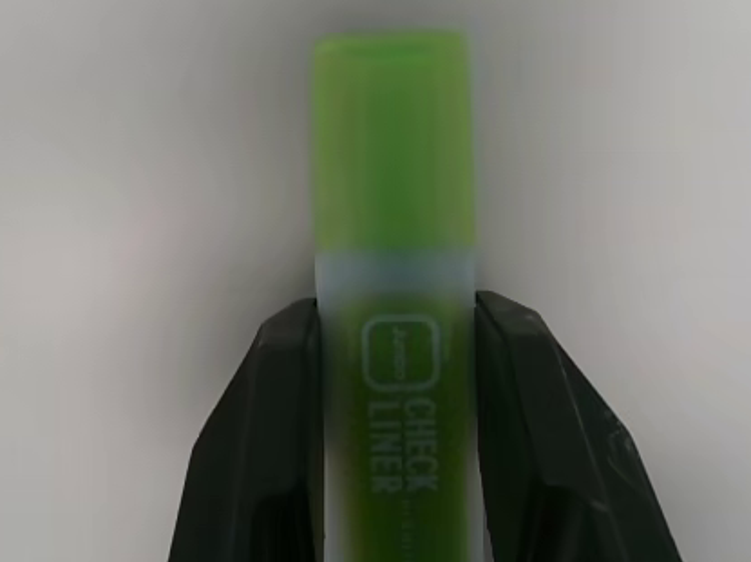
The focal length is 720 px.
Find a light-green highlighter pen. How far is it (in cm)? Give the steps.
Pixel: (393, 295)
Endpoints: (323, 320), (473, 317)
Size in pixels = sqrt((473 - 323)^2 + (320 - 317)^2) = 150 px
Real size ≈ 2.3 cm
Depth = focal length * real size / size in pixels = 720 * 2.3 / 150 = 11.0 cm
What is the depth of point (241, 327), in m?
0.140
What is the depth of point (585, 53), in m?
0.129
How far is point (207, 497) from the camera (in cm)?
8.0
